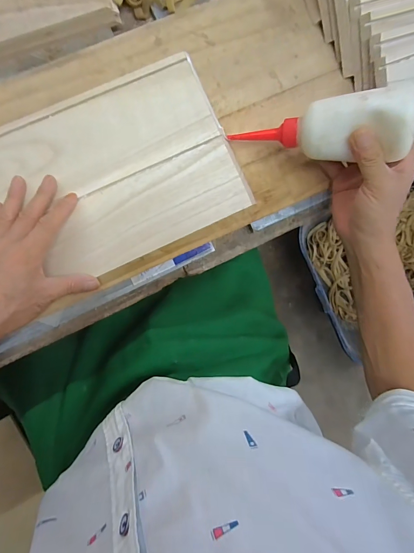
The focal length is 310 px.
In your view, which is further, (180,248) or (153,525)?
(180,248)

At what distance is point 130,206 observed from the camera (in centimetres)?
33.7

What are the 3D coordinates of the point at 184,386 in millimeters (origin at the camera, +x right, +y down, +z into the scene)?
(-22, 100, 293)

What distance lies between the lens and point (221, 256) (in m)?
0.38

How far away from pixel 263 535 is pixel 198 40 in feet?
1.49

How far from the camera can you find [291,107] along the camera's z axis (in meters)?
0.35

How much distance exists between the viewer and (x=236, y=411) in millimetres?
263

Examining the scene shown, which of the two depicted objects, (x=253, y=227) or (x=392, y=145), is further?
(x=253, y=227)

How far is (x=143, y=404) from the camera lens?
0.984 feet

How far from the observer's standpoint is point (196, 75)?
34.0 cm

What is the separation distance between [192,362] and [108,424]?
0.422 feet

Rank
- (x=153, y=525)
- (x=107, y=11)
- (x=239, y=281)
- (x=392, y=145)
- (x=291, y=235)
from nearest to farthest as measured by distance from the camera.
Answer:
1. (x=153, y=525)
2. (x=392, y=145)
3. (x=107, y=11)
4. (x=239, y=281)
5. (x=291, y=235)

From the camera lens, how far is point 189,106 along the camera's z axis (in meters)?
0.34

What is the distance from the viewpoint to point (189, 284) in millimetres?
466

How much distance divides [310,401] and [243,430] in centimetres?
101.2

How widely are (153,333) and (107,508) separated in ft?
0.65

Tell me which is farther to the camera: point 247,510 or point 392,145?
point 392,145

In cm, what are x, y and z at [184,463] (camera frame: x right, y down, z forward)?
(-1.7, 13.6, 23.7)

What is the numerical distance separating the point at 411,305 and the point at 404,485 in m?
0.17

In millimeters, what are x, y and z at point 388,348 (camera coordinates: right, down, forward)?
(190, 74, 341)

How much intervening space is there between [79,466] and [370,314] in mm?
333

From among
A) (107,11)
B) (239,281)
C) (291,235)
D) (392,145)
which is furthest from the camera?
(291,235)

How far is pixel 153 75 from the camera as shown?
333mm
